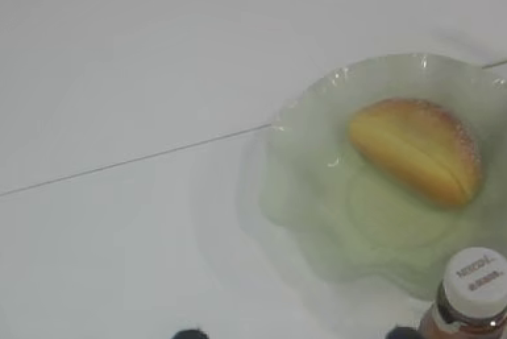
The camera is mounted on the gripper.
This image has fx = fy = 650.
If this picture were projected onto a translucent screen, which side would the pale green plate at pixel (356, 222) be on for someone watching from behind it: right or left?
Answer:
Left.
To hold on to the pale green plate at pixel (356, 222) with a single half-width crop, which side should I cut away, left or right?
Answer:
Left.
